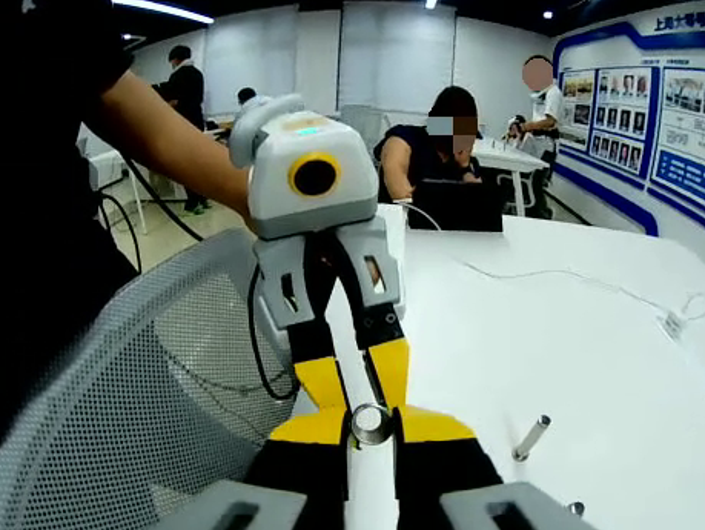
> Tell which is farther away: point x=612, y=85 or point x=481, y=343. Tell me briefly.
Given point x=612, y=85 and point x=481, y=343, the farther one from the lens is point x=612, y=85.
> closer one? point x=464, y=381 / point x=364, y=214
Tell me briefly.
Between point x=364, y=214 and point x=464, y=381, the nearer to the camera turns out to be point x=364, y=214.
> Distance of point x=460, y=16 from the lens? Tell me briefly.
The distance from the camera to point x=460, y=16 is 136.1 in.
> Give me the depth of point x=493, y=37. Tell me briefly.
The distance between the lens and point x=493, y=37 is 138.2 in.
